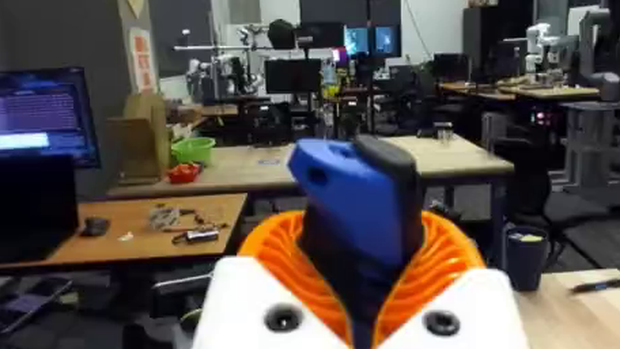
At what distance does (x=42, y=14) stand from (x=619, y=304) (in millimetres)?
3185

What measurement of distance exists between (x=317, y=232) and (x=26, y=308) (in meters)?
0.95

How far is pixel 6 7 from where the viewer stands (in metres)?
2.97

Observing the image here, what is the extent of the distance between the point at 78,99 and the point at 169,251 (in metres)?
0.73

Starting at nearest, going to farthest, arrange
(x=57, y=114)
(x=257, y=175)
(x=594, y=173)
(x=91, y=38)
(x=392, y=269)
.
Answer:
1. (x=392, y=269)
2. (x=57, y=114)
3. (x=257, y=175)
4. (x=91, y=38)
5. (x=594, y=173)

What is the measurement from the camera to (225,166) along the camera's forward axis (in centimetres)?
253.9

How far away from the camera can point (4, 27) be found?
299.2 cm

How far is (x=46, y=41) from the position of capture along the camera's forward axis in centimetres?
300.5

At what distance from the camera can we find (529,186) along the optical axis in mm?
2483

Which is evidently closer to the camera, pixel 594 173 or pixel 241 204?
pixel 241 204

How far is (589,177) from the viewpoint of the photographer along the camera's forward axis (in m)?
3.88

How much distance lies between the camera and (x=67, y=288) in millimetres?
1021

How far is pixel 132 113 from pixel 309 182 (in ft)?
7.95

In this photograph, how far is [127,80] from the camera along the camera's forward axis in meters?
3.05

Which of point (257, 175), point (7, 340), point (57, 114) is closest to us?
point (7, 340)

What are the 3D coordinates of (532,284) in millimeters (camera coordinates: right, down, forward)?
(404, 201, 872)

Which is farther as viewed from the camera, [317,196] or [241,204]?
[241,204]

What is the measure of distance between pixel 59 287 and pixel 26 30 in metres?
2.49

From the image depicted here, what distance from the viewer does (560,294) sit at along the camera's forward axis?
857 millimetres

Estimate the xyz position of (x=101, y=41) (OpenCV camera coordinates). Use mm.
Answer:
(-1203, -773, 3005)

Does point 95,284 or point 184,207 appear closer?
point 95,284

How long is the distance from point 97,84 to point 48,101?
4.236ft

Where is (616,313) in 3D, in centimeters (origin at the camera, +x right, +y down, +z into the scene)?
(50.8, 23.1, 78.3)
